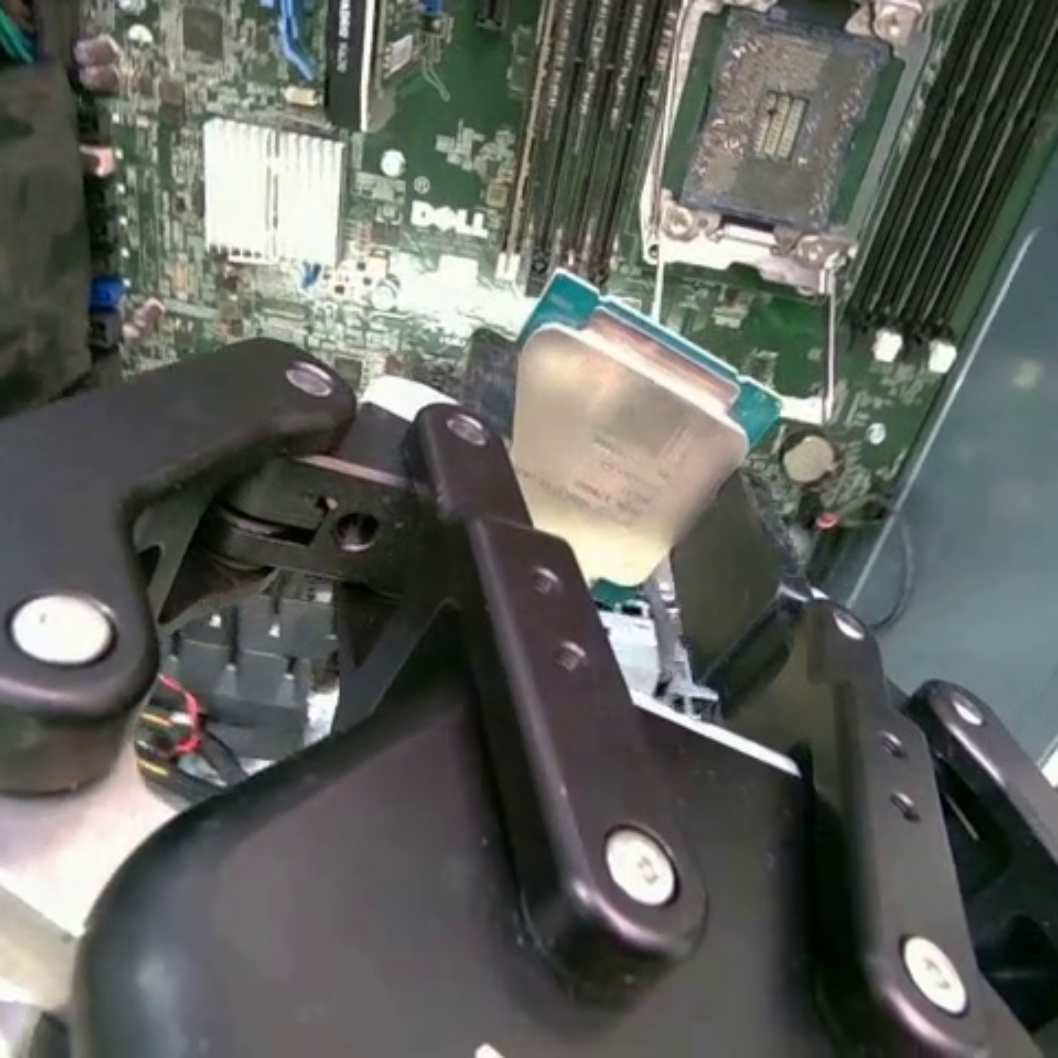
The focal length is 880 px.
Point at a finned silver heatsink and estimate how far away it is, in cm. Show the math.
Location: (274, 186)
Endpoints: (206, 190), (342, 195)
Size in pixels = sqrt((342 - 206)^2 + (195 - 190)^2) = 136 px
Real size ≈ 4.5 cm
Depth = focal length * real size / size in pixels = 880 * 4.5 / 136 = 29.1 cm
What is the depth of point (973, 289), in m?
0.308
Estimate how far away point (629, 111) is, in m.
0.275
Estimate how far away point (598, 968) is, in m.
0.057
